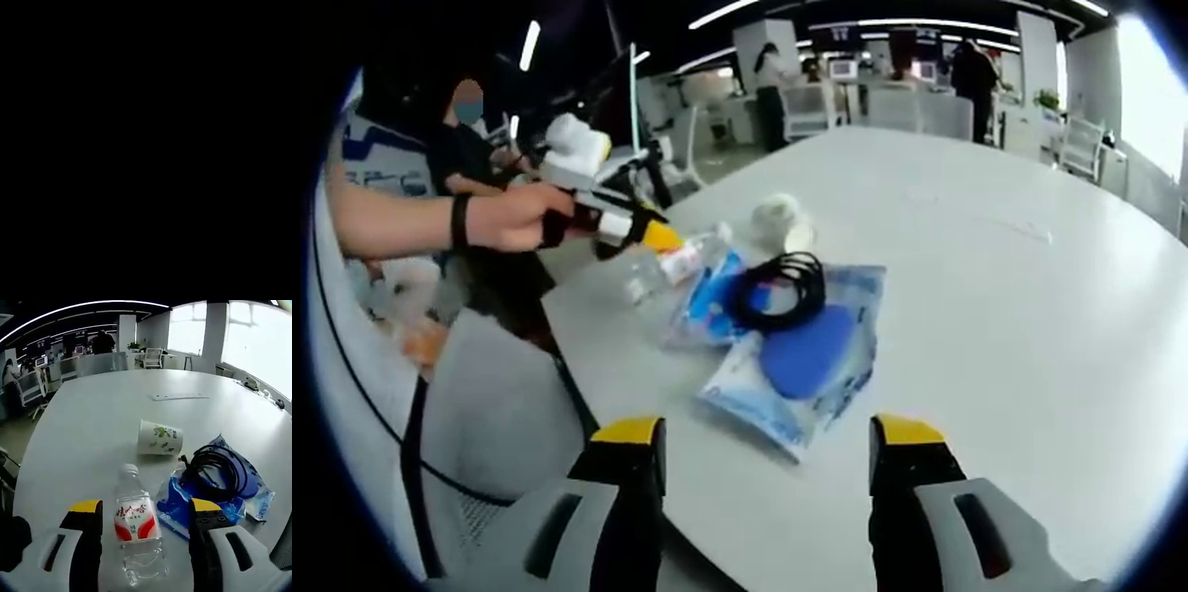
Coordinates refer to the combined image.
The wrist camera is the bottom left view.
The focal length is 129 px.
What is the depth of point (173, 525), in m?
0.155
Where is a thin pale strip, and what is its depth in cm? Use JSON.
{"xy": [181, 396], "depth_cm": 50.3}
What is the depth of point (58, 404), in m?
0.440
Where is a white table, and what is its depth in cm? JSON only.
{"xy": [98, 421], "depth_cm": 34.1}
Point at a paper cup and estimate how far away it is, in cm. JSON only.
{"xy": [159, 437], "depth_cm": 22.3}
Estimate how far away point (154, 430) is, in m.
0.225
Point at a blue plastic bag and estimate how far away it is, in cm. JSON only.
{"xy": [224, 504], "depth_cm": 16.6}
